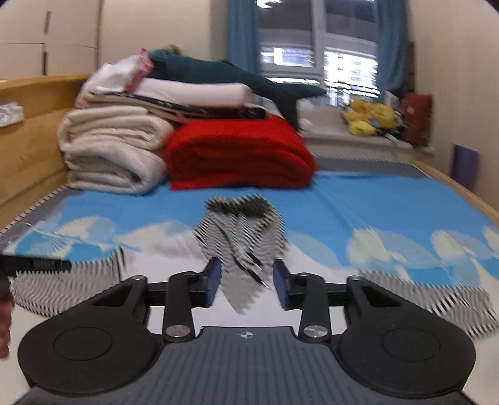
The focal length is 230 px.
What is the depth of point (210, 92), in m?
0.818
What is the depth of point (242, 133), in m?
0.769
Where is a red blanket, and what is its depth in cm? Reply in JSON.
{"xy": [208, 154], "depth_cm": 79.8}
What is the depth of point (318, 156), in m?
1.251
